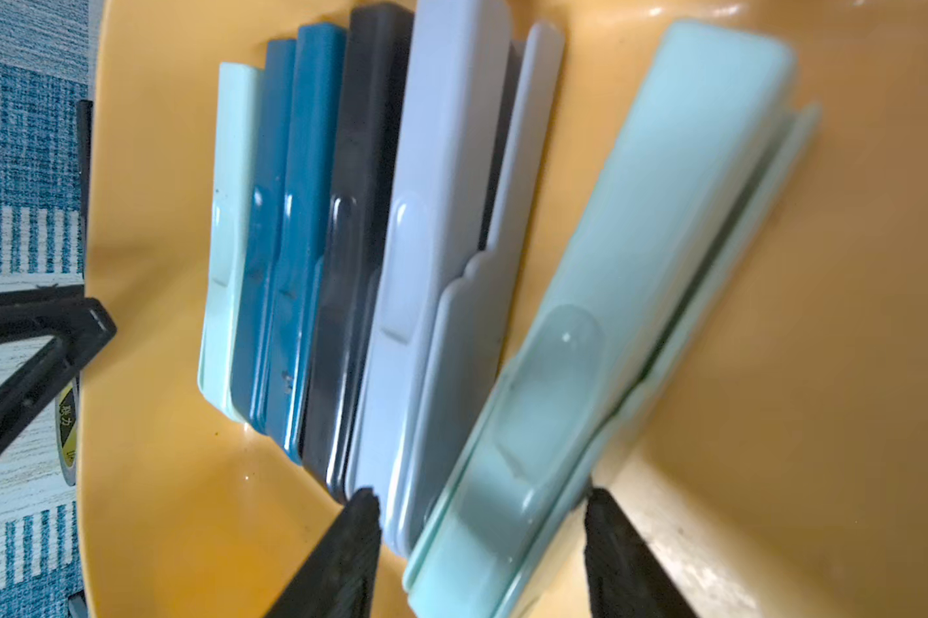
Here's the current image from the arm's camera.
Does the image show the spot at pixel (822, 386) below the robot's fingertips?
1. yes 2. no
2. no

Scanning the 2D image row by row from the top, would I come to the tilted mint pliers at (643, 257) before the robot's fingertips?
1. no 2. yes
2. yes

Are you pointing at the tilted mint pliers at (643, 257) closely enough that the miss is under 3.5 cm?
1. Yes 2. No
2. No

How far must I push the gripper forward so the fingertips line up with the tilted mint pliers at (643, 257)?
0.3 in

